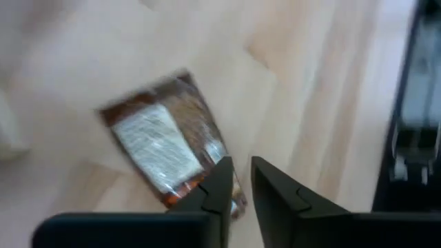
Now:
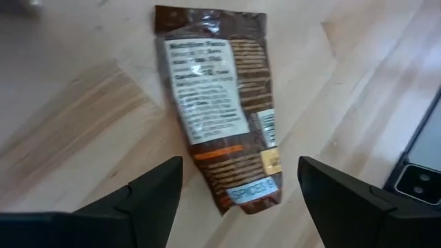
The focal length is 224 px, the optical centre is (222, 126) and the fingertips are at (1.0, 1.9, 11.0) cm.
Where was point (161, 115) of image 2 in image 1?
[133, 178]
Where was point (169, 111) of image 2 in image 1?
[137, 173]
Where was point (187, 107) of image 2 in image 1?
[146, 167]
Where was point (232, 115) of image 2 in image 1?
[184, 159]
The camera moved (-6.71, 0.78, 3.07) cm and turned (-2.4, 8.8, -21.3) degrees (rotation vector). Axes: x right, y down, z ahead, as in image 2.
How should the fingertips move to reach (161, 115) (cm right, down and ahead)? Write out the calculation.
Match in image 1: (133, 178)
Lens distortion: small
Without the rotation = (133, 178) rotated by (2.4, -8.8, 21.3) degrees = (79, 127)
Parallax in x = 79 − 161 = -82 px
Pixels from centre = 79 − 222 = -143 px
Depth = (focal length × move right − pixels from centre × move ahead) ÷ parallax = (224 × (-6.71) − (-143) × 3.07) ÷ (-82) = (-1503.04 − (-439.01)) ÷ (-82) = -1064.03 ÷ (-82) = 13.0 cm
Right of the camera = (x − centre x) × depth ÷ focal length = (161 − 222) × 13.0 ÷ 224 = -3.5 cm
Down from the camera = (y − centre y) × depth ÷ focal length = (115 − 126) × 13.0 ÷ 224 = -0.6 cm
From the fingertips = (right, down, depth) − fingertips = (-3.5, -0.6, 13.0) − (1.0, 1.9, 11.0) = (-4.5, -2.5, 2.0) cm
Would the fingertips close on that exact spot? no
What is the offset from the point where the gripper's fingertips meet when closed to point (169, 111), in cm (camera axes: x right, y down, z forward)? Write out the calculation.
Match in image 1: (137, 173)
Lens distortion: small
Without the rotation = (137, 173) rotated by (2.4, -8.8, 21.3) degrees = (85, 124)
Parallax in x = 85 − 169 = -84 px
Pixels from centre = 85 − 222 = -137 px
Depth = (focal length × move right − pixels from centre × move ahead) ÷ parallax = (224 × (-6.71) − (-137) × 3.07) ÷ (-84) = (-1503.04 − (-420.59)) ÷ (-84) = -1082.45 ÷ (-84) = 12.9 cm
Right of the camera = (x − centre x) × depth ÷ focal length = (169 − 222) × 12.9 ÷ 224 = -3.1 cm
Down from the camera = (y − centre y) × depth ÷ focal length = (111 − 126) × 12.9 ÷ 224 = -0.9 cm
From the fingertips = (right, down, depth) − fingertips = (-3.1, -0.9, 12.9) − (1.0, 1.9, 11.0) = (-4.1, -2.8, 1.9) cm
Would the fingertips close on that exact spot? no
